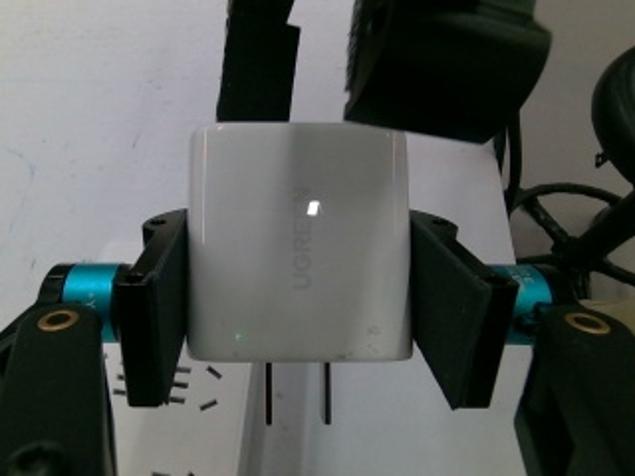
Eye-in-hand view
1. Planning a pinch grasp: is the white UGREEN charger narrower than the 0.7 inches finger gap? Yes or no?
no
